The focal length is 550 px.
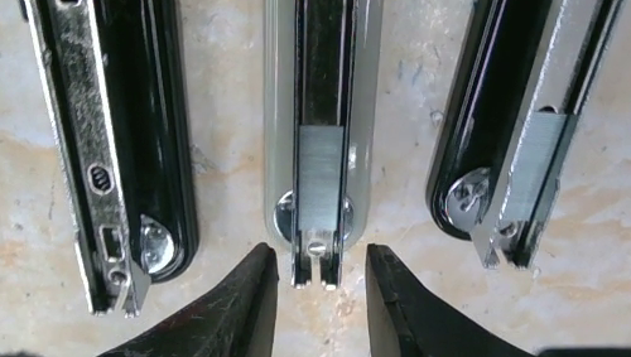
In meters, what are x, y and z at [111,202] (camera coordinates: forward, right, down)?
(0.162, -0.059, 0.007)

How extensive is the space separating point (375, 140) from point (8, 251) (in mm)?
148

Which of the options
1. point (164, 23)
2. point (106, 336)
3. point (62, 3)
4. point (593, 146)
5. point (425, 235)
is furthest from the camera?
point (106, 336)

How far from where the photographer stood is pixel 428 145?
185 mm

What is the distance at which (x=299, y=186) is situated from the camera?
161mm

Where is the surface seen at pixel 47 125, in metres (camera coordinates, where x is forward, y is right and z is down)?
(0.183, -0.089, -0.018)

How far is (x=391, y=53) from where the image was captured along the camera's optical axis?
0.548 feet

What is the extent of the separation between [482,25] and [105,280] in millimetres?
138

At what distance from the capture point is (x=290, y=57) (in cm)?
16.9

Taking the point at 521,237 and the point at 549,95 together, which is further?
the point at 521,237

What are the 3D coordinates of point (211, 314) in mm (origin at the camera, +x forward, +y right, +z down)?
(93, -18, 23)

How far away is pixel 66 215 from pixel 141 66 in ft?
0.26

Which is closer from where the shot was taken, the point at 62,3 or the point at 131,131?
the point at 62,3

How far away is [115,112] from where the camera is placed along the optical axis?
0.15 m

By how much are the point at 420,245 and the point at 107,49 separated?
0.426 ft

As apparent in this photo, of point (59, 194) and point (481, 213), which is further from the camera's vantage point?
point (59, 194)

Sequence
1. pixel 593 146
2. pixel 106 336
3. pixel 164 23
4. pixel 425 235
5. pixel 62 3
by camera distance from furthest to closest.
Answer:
pixel 106 336 → pixel 425 235 → pixel 593 146 → pixel 164 23 → pixel 62 3

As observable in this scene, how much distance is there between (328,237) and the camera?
0.558 feet

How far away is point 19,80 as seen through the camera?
175mm

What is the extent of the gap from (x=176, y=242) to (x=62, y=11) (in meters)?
0.09

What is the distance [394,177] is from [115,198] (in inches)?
3.61

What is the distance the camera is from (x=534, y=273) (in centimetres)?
21.7

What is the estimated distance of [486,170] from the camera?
0.17 meters
